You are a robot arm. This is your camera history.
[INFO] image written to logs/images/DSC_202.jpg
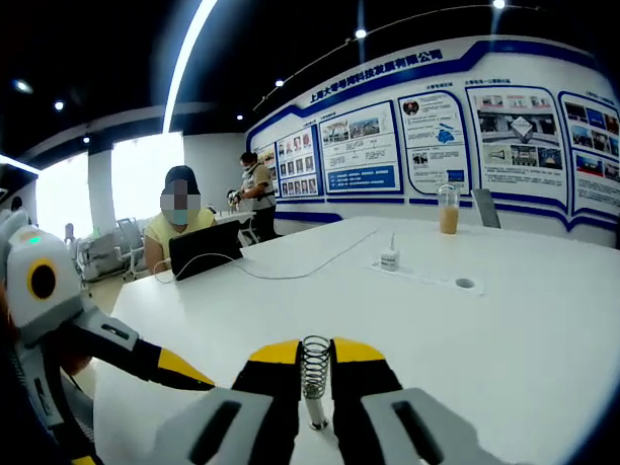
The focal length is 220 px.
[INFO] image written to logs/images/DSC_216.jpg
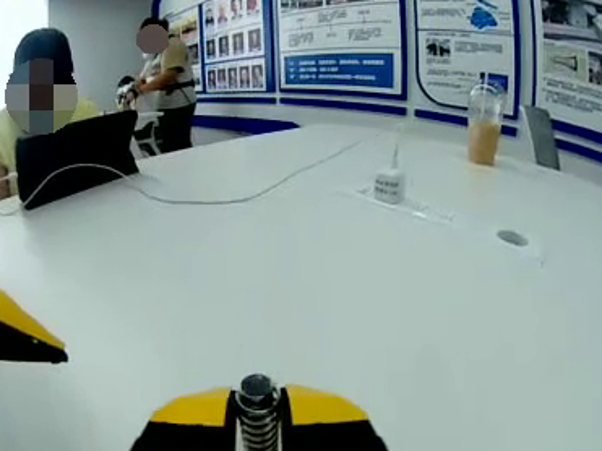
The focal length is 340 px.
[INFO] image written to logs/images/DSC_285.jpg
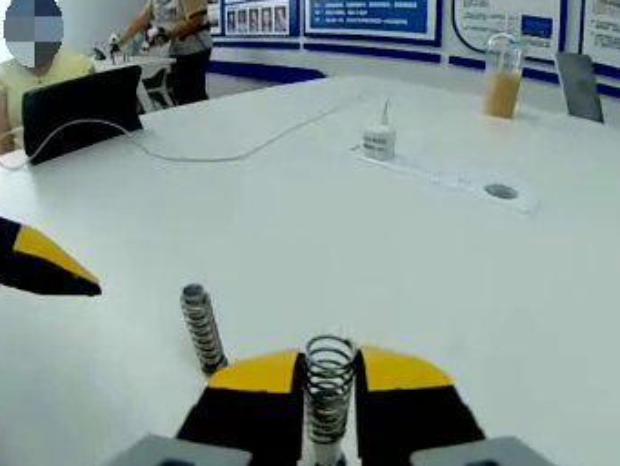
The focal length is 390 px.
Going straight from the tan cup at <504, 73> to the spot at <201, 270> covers 0.7 metres.
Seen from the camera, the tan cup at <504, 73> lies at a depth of 0.6 metres.
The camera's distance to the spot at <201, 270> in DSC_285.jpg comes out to 0.3 metres.
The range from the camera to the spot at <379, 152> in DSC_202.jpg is 2.2 metres.
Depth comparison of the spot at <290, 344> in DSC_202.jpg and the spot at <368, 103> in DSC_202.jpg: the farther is the spot at <368, 103> in DSC_202.jpg.
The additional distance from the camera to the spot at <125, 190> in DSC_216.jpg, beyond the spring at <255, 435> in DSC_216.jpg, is 0.4 metres.
